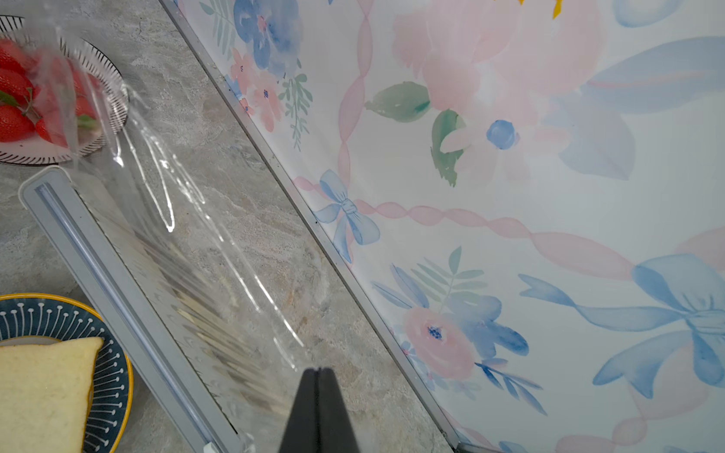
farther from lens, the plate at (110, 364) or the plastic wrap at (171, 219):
The plastic wrap.
